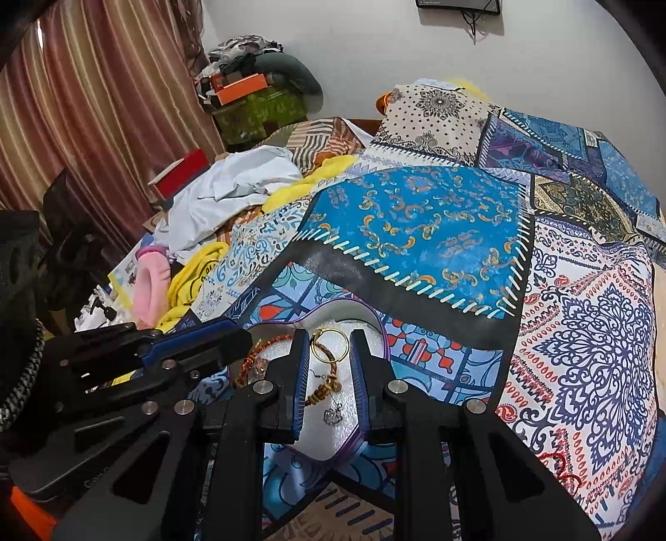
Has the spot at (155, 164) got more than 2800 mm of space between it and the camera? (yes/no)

no

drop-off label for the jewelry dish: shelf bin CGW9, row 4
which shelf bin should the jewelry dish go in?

it should go in shelf bin CGW9.

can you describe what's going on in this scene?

a black gripper is reaching over a bed covered with a colourful patchwork-patterned spread, with a shallow dish of jewelry between its jaws. clothes and other bits are piled up on the left, near a striped curtain. the wall behind is plain and pale.

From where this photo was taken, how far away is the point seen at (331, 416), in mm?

124 mm

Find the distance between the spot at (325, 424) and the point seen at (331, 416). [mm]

6 mm

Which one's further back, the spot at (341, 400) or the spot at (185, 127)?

the spot at (185, 127)

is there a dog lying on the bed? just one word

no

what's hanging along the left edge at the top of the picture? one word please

curtain

